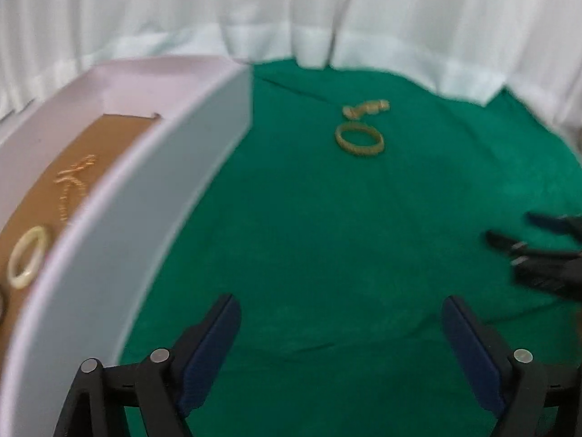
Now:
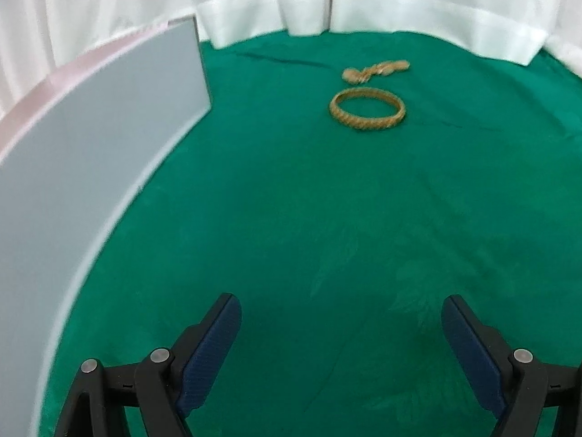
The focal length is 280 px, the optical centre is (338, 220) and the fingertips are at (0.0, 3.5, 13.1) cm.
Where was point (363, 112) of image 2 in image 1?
[356, 141]
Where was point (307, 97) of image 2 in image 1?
[318, 126]
